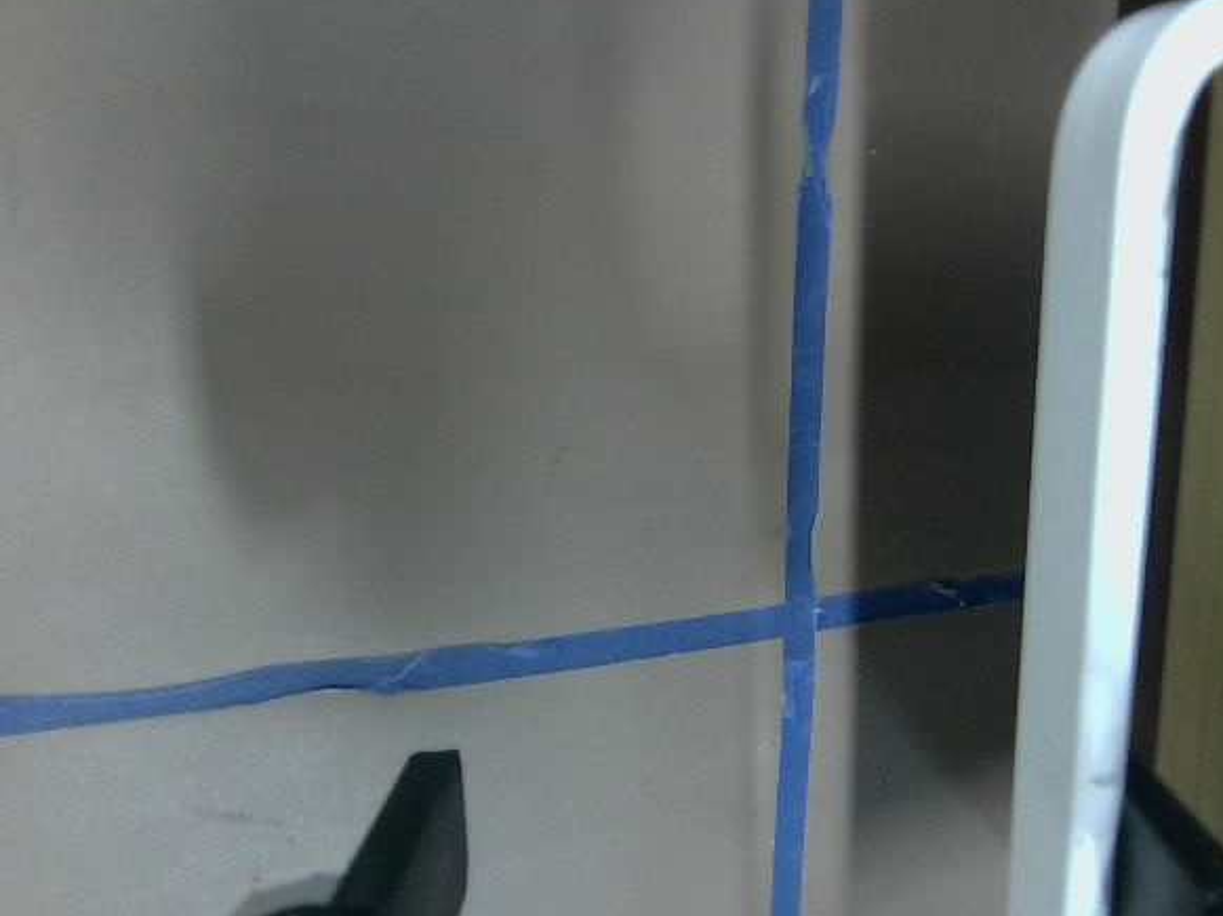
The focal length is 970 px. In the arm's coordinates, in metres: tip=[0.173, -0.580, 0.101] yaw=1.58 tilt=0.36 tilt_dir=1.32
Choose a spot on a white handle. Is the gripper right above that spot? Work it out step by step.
White handle: pixel (1085, 434)
Going straight down, the gripper lands at: (591, 560)
Error right in the picture ~ 0.039 m
Error up in the picture ~ 0.058 m
Picture right, in the arm's axes = (cos(yaw), sin(yaw)) = (cos(1.58), sin(1.58)) = (-0.009, 1.000)
Picture up, in the arm's axes = (-sin(yaw), cos(yaw)) = (-1.000, -0.009)
Move = error right * picture right + error up * picture up = 0.039 * (-0.009, 1.000) + 0.058 * (-1.000, -0.009) = (-0.058, 0.038) m
Target = tip + move = (0.173, -0.580) + (-0.058, 0.038) = (0.115, -0.542) m
Distance to move = sqrt((-0.058)**2 + 0.038**2) = 0.069 m
Lined up (within 0.02 m)? 0.069 >= 0.02, so no
